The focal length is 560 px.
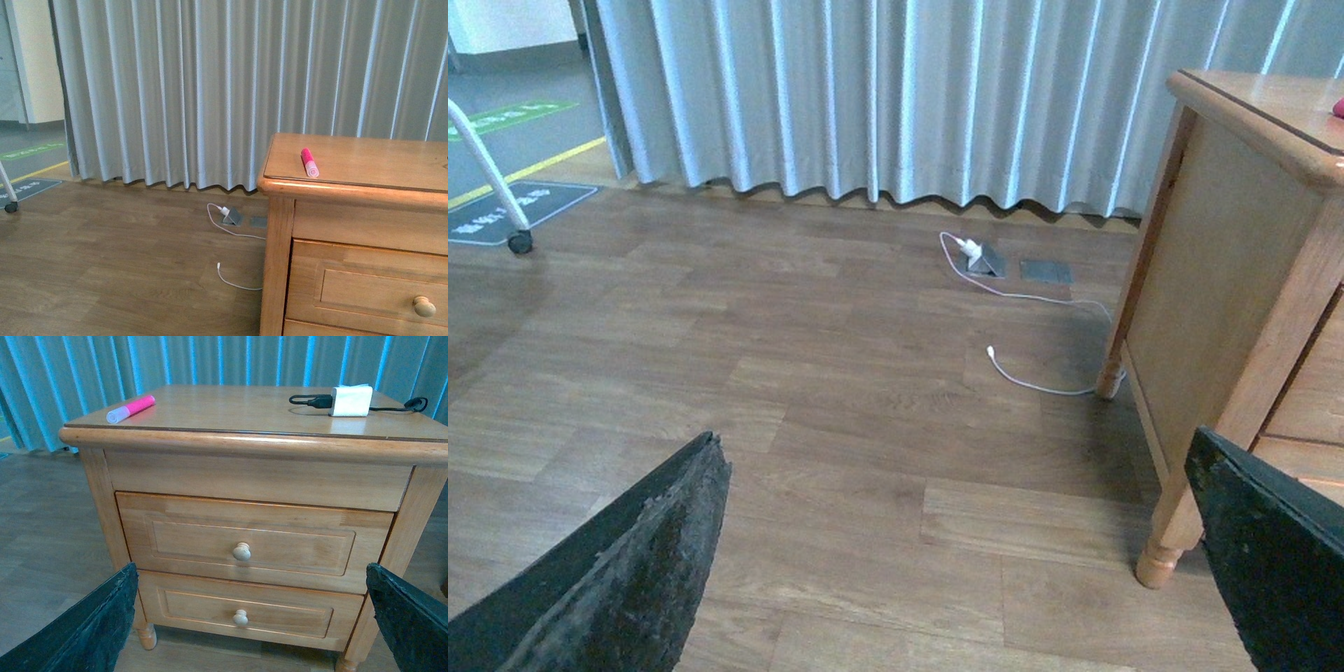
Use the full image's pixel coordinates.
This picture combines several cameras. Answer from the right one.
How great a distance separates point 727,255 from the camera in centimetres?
140.9

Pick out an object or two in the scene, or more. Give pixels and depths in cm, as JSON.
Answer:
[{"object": "castor wheel", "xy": [518, 242], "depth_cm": 137.0}]

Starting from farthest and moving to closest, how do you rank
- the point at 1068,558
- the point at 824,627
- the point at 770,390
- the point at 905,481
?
the point at 770,390
the point at 905,481
the point at 1068,558
the point at 824,627

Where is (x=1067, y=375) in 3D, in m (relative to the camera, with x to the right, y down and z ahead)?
(0.325, 0.061, 1.058)

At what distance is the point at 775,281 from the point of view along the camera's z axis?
51.81 inches

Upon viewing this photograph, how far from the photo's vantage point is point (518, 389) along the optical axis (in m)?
0.963

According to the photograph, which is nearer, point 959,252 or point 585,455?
point 585,455

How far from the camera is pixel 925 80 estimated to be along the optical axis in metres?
1.535

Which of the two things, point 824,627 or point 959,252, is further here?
point 959,252

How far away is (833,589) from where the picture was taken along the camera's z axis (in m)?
0.667

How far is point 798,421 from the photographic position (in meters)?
0.923

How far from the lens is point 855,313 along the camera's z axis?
1.206m

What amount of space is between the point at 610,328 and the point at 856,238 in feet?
2.230

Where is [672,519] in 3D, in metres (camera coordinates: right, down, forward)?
(-0.031, 0.025, 0.078)

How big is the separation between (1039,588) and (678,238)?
1.243 m

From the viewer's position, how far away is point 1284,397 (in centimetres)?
48.7

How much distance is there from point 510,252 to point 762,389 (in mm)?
875

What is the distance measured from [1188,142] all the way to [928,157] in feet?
3.449
